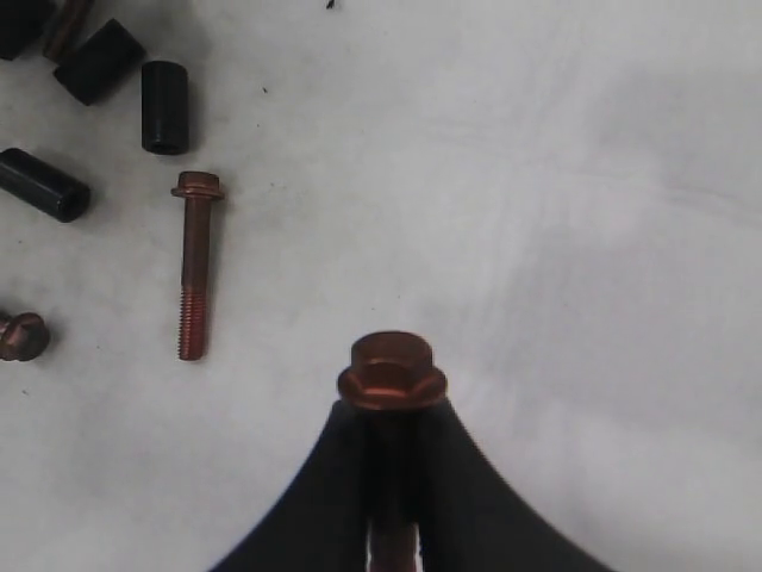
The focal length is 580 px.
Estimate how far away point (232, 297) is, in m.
0.24
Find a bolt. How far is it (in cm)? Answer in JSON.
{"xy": [199, 190], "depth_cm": 23.3}
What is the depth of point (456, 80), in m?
0.24
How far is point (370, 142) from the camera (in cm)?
24.3
